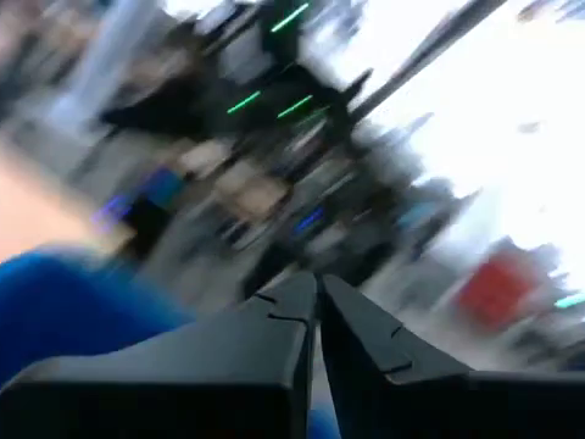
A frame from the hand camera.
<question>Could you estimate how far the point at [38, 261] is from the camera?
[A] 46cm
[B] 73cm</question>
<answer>A</answer>
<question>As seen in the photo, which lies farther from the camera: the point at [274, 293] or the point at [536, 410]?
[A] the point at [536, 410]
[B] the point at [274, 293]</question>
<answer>B</answer>
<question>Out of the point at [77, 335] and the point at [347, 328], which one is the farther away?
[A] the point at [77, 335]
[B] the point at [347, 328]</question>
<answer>A</answer>
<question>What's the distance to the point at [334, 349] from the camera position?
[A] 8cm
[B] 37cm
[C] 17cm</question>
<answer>A</answer>
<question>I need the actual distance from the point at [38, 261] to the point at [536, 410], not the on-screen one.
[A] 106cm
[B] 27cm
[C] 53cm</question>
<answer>C</answer>
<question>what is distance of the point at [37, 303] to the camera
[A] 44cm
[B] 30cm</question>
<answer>A</answer>
